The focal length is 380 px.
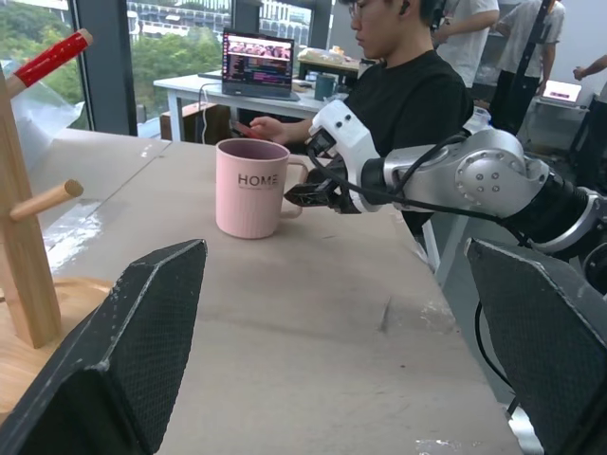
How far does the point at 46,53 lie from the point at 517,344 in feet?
0.843

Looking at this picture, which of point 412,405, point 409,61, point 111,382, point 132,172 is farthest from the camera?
point 409,61

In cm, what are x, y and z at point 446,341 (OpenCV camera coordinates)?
(11.6, 9.3, 30.4)

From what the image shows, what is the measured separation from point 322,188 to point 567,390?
1.180ft

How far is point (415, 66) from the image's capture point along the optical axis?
867 millimetres

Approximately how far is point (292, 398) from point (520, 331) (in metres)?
0.192

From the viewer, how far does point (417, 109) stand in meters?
0.839

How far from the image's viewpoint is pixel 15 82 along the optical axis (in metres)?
0.192

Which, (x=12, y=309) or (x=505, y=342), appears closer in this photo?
(x=505, y=342)

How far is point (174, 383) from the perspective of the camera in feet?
0.251

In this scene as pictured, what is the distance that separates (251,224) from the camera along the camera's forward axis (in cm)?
40.4

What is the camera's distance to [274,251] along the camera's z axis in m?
0.395

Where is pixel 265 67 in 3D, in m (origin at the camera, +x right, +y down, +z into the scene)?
(-0.158, -0.657, 1.515)

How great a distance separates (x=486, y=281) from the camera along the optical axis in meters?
0.088

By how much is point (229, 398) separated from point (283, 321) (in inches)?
3.24

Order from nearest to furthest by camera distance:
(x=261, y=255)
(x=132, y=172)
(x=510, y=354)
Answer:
(x=510, y=354) → (x=261, y=255) → (x=132, y=172)

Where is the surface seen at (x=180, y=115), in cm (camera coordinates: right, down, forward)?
(-48.3, -44.7, 146.0)

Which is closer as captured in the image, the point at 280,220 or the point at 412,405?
the point at 412,405

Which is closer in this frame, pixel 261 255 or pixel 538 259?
pixel 538 259

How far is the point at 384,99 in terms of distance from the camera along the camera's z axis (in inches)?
35.45

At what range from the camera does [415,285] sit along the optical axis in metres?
0.365

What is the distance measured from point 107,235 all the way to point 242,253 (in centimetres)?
14.0

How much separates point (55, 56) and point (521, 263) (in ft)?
0.809
